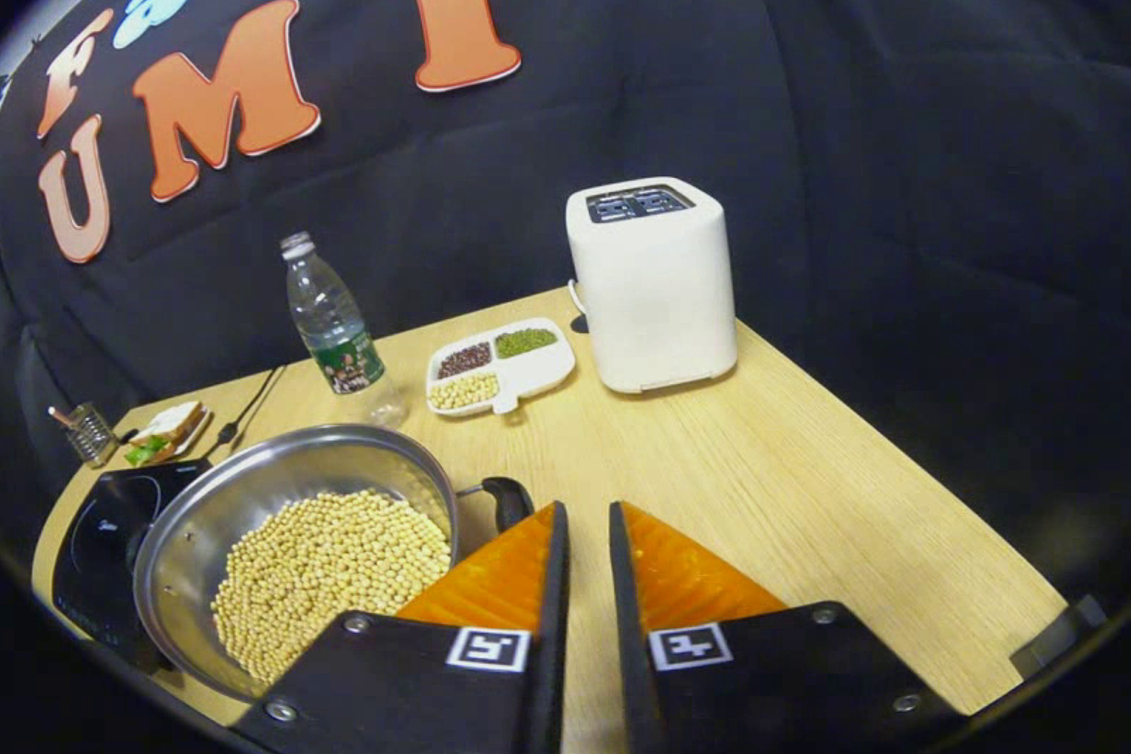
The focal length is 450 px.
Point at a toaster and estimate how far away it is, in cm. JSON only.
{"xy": [653, 284], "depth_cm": 31.0}
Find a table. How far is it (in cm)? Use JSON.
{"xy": [804, 500], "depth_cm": 22.5}
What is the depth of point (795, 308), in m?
0.78
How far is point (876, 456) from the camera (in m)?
0.23
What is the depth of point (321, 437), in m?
0.30
